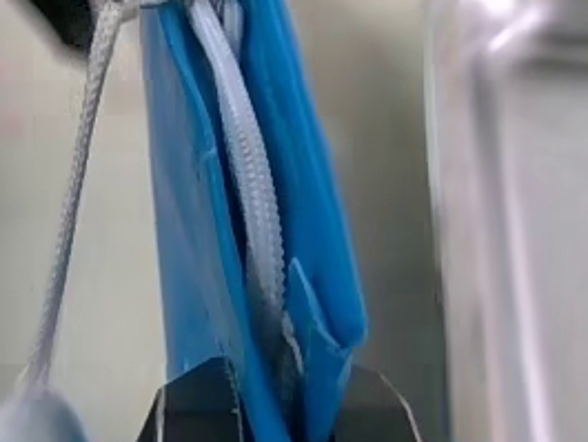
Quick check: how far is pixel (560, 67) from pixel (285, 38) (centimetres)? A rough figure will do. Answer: 23 centimetres
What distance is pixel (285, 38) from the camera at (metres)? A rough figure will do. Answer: 0.09 metres
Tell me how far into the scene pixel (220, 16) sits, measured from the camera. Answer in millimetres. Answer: 103 millimetres
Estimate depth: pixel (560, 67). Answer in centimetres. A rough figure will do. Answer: 30 centimetres
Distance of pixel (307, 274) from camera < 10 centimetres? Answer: Yes
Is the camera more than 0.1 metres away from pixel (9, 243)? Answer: Yes
